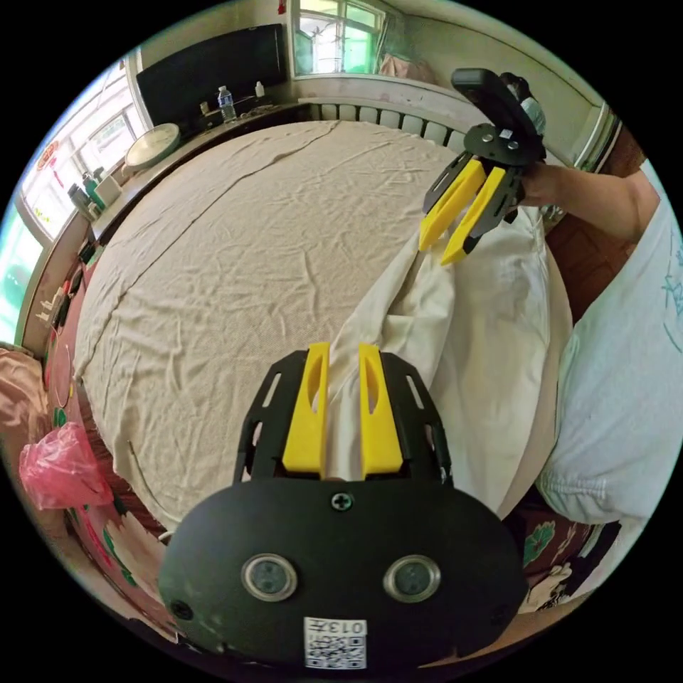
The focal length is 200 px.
**Of point (x=262, y=220) and point (x=388, y=470), which lies nearer to the camera? Return JSON.**
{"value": "point (x=388, y=470)"}

**Point (x=361, y=173) or point (x=375, y=233), which one's closer? Return JSON.**
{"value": "point (x=375, y=233)"}

**Is it the case that point (x=198, y=250) lies farther from the camera than point (x=241, y=193)? Return JSON.**
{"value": false}

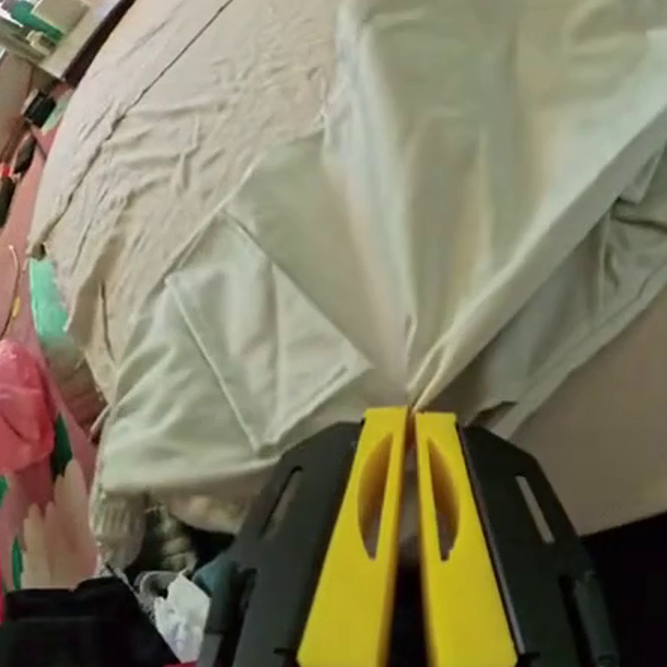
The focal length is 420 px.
**Point (x=134, y=616) or point (x=170, y=557), which one's closer? Return JSON.**
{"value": "point (x=134, y=616)"}

**Is it the case that point (x=307, y=124) lies farther from the camera than point (x=134, y=151)? Return JSON.**
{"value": false}

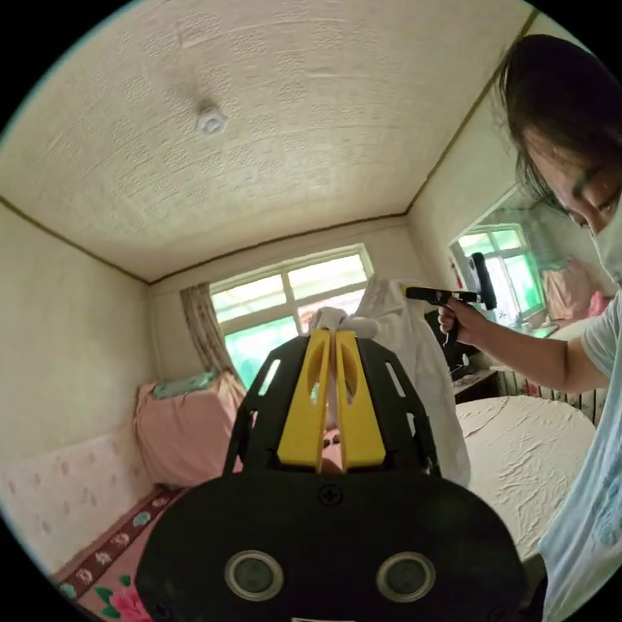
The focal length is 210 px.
**Point (x=503, y=391) or point (x=480, y=445), which one's closer? Return JSON.**
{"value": "point (x=480, y=445)"}

**Is it the case that point (x=173, y=415) lies farther from the camera than point (x=497, y=317)? Return JSON.**
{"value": false}

